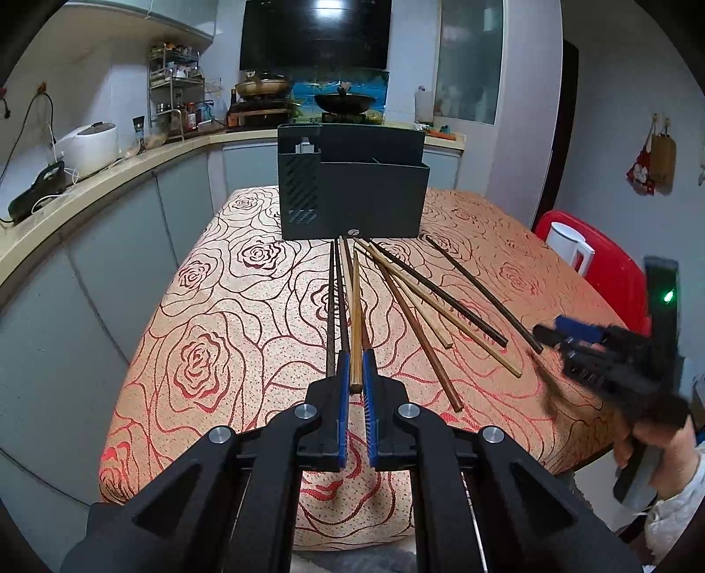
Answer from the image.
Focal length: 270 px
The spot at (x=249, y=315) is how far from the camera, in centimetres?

25.3 centimetres.

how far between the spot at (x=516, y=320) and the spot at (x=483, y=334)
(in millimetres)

53 millimetres.

